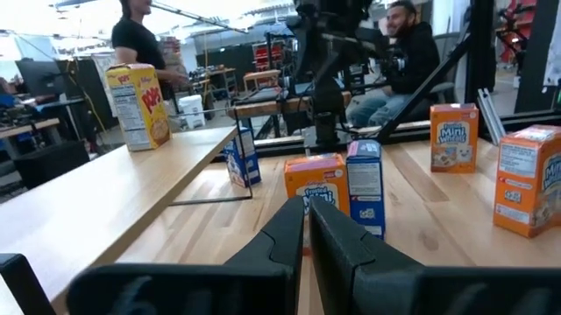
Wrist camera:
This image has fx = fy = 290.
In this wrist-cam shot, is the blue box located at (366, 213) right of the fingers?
yes
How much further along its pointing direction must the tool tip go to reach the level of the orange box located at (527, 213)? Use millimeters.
199 millimeters
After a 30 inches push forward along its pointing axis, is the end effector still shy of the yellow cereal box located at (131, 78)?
no
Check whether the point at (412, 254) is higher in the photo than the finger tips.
no
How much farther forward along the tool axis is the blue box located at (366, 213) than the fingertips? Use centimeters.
21.9 centimeters
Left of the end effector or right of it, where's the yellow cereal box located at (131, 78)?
left
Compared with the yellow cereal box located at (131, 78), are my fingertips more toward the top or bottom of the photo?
bottom
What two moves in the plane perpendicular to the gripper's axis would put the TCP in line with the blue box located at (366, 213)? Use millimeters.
96 millimeters to the right; 132 millimeters down
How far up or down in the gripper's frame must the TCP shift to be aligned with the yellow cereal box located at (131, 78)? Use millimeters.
28 millimeters up
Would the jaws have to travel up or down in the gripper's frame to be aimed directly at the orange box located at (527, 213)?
down
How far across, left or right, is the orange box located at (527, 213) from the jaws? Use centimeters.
28.3 centimeters to the right
